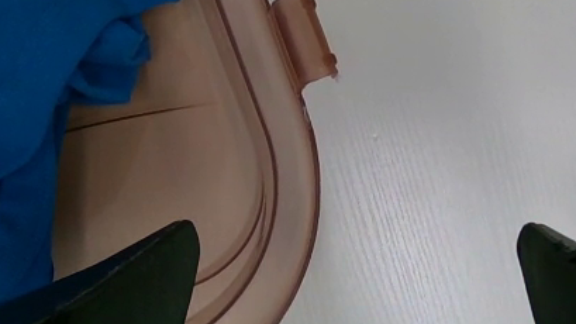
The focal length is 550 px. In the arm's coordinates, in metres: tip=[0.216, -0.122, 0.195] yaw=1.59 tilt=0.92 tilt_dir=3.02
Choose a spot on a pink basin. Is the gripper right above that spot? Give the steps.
Pink basin: at (276, 173)
Going straight down, the gripper lands at: (312, 207)
Gap right in the image ≈ -0.023 m
Gap up in the image ≈ 0.018 m
Image right, in the arm's axes = (cos(yaw), sin(yaw)) = (cos(1.59), sin(1.59)) = (-0.019, 1.000)
Image up, in the arm's axes = (-sin(yaw), cos(yaw)) = (-1.000, -0.019)
Move = gap right × image right + gap up × image up = -0.023 × (-0.019, 1.000) + 0.018 × (-1.000, -0.019) = (-0.018, -0.023) m
Goal = tip + move = (0.216, -0.122) + (-0.018, -0.023) = (0.198, -0.145) m
Length of the move = √((-0.018)² + (-0.023)²) = 0.029 m
Lined up (within 0.02 m)? 0.029 ≥ 0.02, so no
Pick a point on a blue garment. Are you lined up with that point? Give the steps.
Blue garment: at (16, 4)
Going straight down, the gripper lands at: (312, 207)
Gap right in the image ≈ -0.141 m
Gap up in the image ≈ 0.095 m
Image right, in the arm's axes = (cos(yaw), sin(yaw)) = (cos(1.59), sin(1.59)) = (-0.019, 1.000)
Image up, in the arm's axes = (-sin(yaw), cos(yaw)) = (-1.000, -0.019)
Move = gap right × image right + gap up × image up = -0.141 × (-0.019, 1.000) + 0.095 × (-1.000, -0.019) = (-0.092, -0.143) m
Goal = tip + move = (0.216, -0.122) + (-0.092, -0.143) = (0.124, -0.265) m
Length of the move = √((-0.092)² + (-0.143)²) = 0.170 m
Lined up (within 0.02 m)? 0.170 ≥ 0.02, so no
